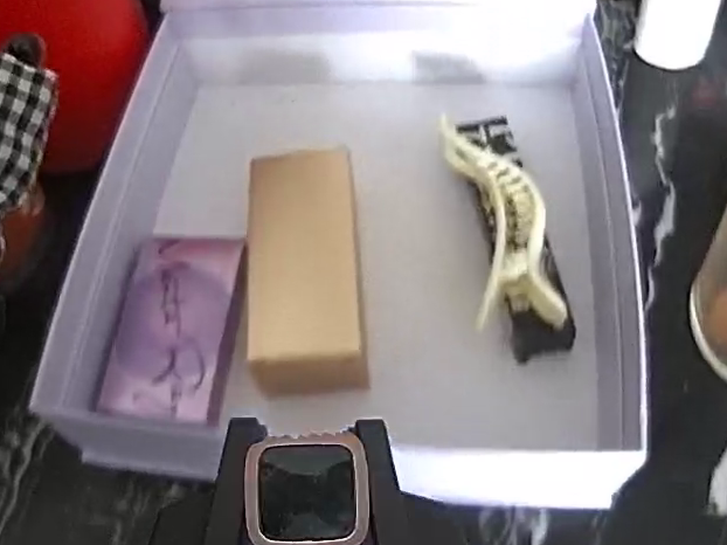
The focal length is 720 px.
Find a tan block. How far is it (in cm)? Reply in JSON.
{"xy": [302, 273], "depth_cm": 28.6}
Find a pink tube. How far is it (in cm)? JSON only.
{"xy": [302, 490], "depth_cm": 10.2}
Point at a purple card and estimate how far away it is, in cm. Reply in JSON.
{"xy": [170, 324], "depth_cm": 30.8}
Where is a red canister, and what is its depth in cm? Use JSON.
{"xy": [22, 12], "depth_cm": 29.4}
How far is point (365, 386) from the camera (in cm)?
29.0
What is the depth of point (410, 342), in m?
0.304
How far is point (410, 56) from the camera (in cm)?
36.7
